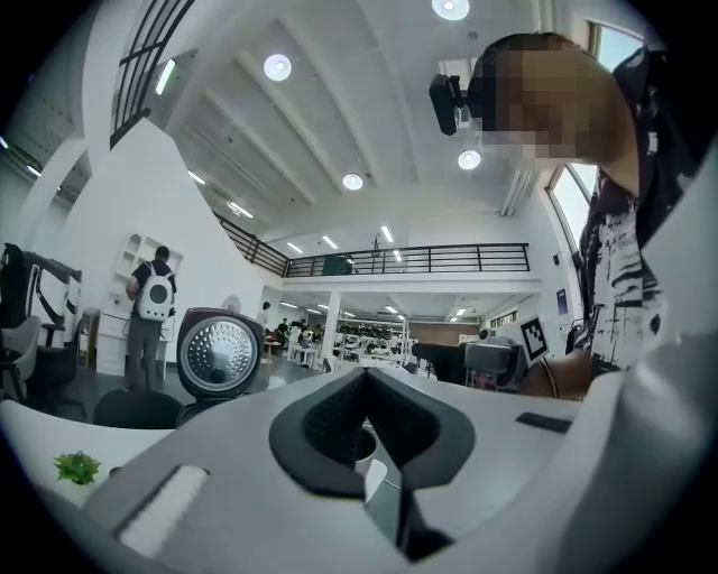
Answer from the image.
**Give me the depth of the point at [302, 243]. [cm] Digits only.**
841.3

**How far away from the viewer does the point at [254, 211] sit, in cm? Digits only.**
703.6

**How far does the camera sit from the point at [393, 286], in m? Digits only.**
4.415

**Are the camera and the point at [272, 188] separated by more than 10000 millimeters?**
no

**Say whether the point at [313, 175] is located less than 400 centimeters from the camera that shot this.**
no

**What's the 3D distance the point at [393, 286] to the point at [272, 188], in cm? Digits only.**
618.9

